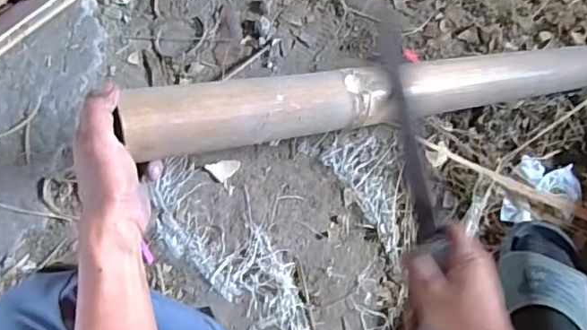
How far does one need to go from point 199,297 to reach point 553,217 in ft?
1.64

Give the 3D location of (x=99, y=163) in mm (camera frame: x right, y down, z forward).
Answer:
(-157, -1, 410)

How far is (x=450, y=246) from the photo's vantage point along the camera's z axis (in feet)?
1.54

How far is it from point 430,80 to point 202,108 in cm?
26.3

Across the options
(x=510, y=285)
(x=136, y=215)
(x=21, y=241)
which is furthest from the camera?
(x=21, y=241)

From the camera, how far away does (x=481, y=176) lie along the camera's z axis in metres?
0.73

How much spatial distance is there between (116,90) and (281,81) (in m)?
0.17

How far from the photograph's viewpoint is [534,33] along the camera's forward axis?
81.5 cm

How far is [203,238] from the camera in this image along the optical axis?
0.69m

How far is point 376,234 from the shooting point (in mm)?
707

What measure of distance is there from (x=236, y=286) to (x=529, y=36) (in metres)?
0.60

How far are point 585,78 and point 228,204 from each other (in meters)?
0.54

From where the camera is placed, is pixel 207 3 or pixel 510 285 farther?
pixel 207 3

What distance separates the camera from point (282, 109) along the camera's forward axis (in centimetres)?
49.6

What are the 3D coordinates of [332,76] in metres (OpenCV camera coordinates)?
(0.041, -0.094, 0.537)

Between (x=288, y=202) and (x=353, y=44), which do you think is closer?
(x=288, y=202)

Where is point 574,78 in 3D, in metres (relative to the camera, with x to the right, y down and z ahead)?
(0.396, -0.122, 0.709)

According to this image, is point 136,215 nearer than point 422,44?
Yes

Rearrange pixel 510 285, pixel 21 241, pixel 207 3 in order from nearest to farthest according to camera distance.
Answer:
pixel 510 285 → pixel 21 241 → pixel 207 3

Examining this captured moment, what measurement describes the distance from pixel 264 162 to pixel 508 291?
1.210 ft

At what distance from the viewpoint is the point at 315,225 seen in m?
0.71

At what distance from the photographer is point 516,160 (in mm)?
723

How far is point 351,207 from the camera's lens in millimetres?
721
